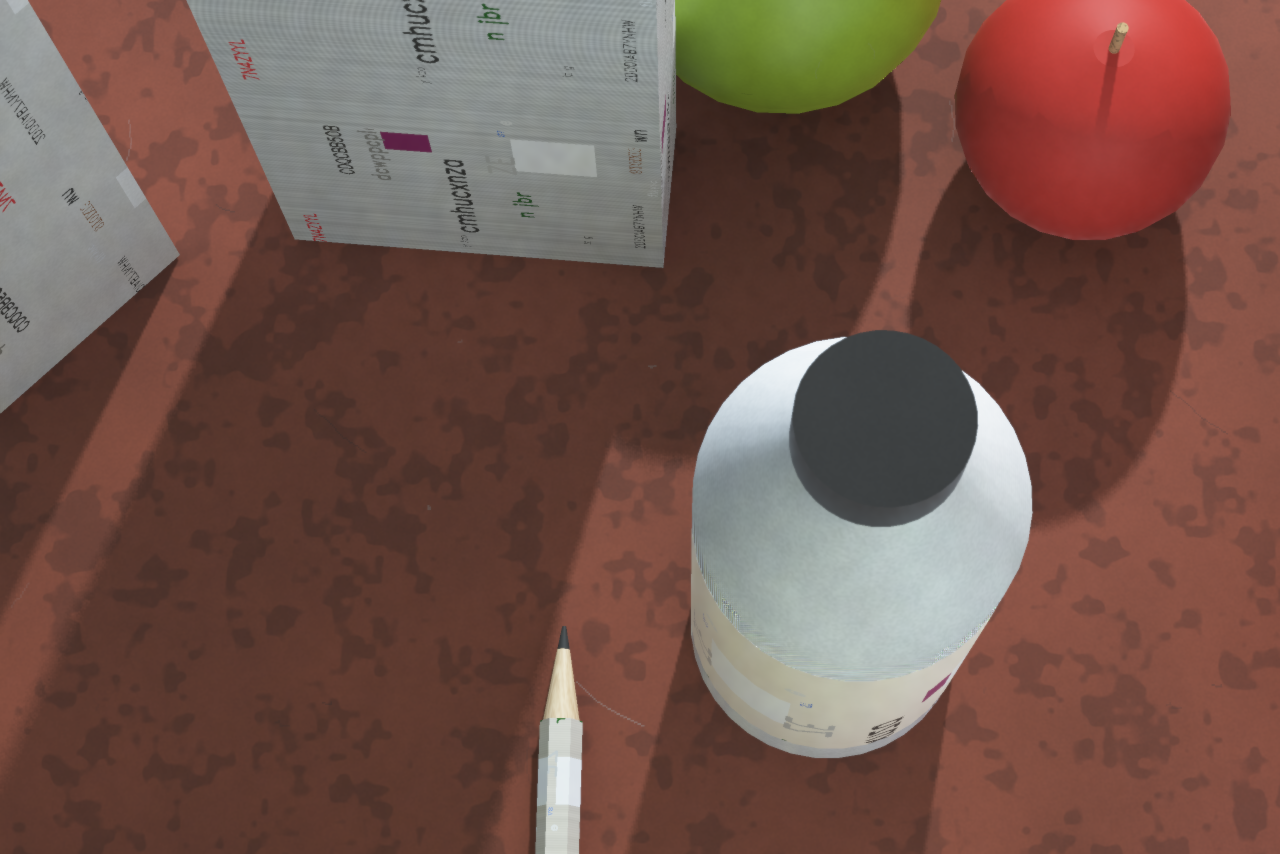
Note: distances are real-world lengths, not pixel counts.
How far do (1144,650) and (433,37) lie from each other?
0.217 meters

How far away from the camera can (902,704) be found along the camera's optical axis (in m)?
0.457

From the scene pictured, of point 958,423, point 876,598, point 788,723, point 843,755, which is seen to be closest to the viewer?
point 958,423

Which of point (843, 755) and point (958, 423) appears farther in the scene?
point (843, 755)

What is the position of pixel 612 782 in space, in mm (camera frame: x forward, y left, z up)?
(513, 6, -81)

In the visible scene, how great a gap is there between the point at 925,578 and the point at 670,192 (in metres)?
0.189

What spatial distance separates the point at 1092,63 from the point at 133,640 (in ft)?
0.837

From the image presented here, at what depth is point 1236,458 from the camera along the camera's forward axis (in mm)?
532

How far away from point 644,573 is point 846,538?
0.150 metres

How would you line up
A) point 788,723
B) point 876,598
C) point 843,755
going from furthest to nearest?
point 843,755 → point 788,723 → point 876,598

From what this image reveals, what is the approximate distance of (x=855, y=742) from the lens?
1.618 feet

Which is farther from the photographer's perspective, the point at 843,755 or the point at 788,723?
the point at 843,755

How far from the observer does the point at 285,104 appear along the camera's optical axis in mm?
474

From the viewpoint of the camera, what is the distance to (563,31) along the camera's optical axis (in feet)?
1.410

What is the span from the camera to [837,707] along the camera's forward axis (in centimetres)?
44.7

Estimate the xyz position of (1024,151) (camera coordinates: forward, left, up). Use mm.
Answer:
(506, -86, 62)

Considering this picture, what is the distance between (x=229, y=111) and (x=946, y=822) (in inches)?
9.69

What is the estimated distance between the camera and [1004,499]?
0.400m

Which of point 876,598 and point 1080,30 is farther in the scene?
point 1080,30

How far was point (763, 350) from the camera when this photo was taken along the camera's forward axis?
542mm

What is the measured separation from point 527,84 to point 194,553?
0.489 ft

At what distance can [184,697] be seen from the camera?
0.520m

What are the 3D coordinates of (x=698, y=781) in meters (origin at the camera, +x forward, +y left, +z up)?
(0.512, -0.013, -0.081)
